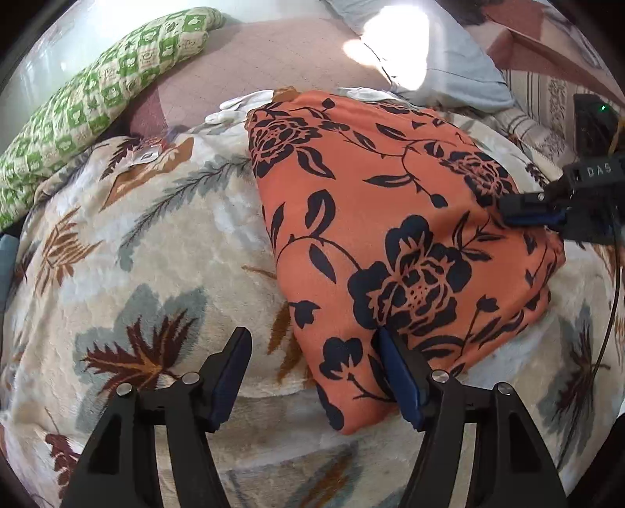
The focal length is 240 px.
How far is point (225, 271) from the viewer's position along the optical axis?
16.9cm

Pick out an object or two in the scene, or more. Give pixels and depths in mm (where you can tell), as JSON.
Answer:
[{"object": "grey pillow", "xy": [449, 67]}, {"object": "pink cushion", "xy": [281, 59]}, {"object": "green patterned pillow", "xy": [98, 98]}, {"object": "cream leaf-patterned blanket", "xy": [149, 250], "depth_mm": 181}]

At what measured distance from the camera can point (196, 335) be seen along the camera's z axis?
0.141 m

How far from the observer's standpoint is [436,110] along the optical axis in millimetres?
335

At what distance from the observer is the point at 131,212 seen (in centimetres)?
21.3

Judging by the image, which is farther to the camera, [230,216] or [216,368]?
[230,216]

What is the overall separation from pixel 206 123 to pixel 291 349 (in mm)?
399

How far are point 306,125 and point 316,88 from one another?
12.00 inches

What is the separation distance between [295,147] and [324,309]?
0.362 feet

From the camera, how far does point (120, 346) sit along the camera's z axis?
0.130m

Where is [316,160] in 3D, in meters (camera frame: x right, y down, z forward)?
(0.003, -0.068, 0.140)

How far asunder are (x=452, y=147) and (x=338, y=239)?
5.98 inches

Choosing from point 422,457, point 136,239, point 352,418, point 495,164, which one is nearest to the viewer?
point 422,457

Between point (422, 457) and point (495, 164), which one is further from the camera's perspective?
point (495, 164)

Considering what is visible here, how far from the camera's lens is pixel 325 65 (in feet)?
1.095

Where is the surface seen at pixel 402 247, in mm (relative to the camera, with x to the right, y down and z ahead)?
(45, -11, 114)

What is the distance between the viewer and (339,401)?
0.312 ft

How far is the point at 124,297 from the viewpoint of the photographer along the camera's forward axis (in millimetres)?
154
